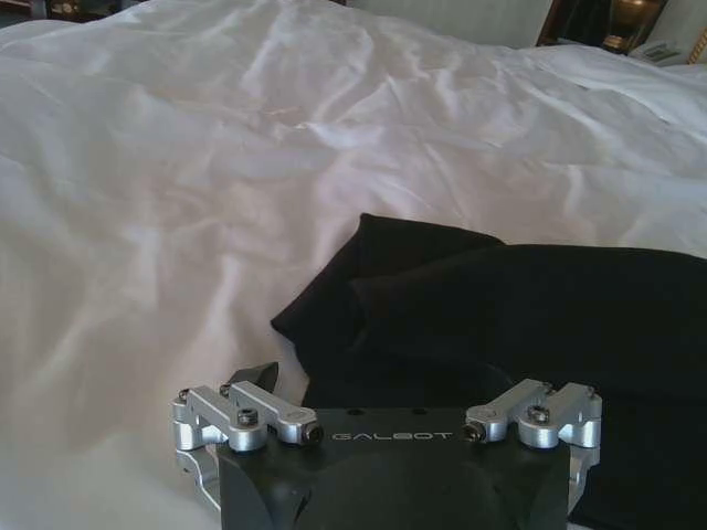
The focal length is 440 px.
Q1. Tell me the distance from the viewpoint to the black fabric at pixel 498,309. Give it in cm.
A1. roughly 25 cm

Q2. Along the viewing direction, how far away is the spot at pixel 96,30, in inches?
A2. roughly 22 in

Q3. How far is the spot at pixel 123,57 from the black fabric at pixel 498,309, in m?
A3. roughly 0.51 m

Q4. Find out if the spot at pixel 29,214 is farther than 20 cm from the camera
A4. yes

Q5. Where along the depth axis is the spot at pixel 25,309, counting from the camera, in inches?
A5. roughly 8 in

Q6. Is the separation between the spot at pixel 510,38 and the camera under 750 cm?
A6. yes

